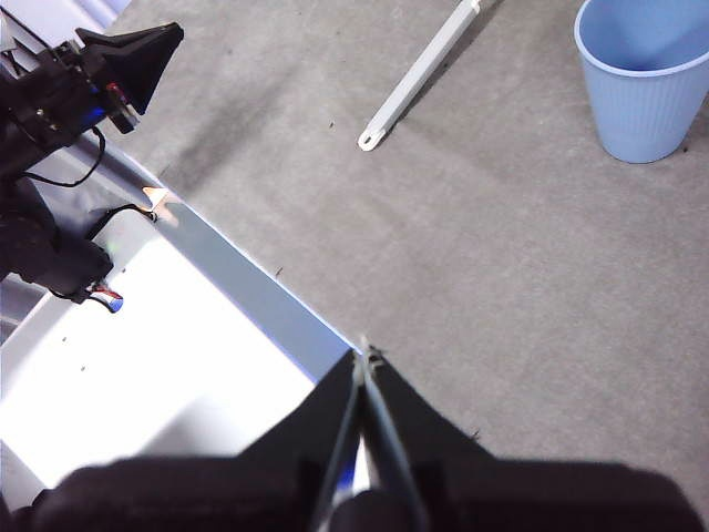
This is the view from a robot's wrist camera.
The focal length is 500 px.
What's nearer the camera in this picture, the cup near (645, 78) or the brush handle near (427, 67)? The cup is closest.
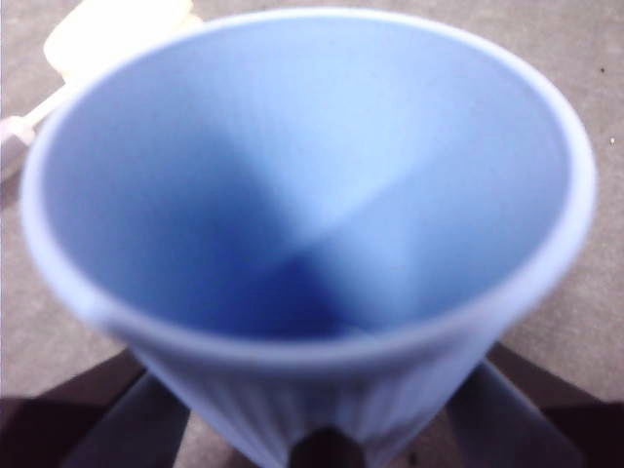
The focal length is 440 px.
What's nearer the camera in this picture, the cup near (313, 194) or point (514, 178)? Point (514, 178) is closest.
